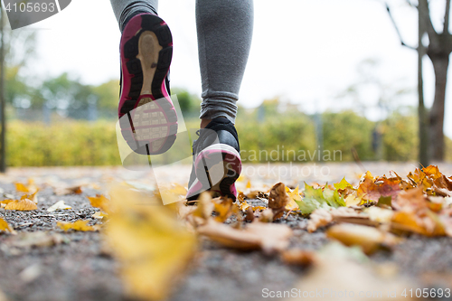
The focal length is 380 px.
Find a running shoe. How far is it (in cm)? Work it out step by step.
Location: (146, 86)
Edges: (145, 14), (148, 153)
Span in the image = sqrt((148 - 145)**2 + (153 - 14)**2) = 139 px
Physical span ~ 25.0 cm
Depth = focal length * physical span / span in the image = 380 * 25.0 / 139 = 68.3 cm
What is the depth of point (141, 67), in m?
0.665
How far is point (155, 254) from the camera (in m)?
0.364
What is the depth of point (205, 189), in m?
0.654
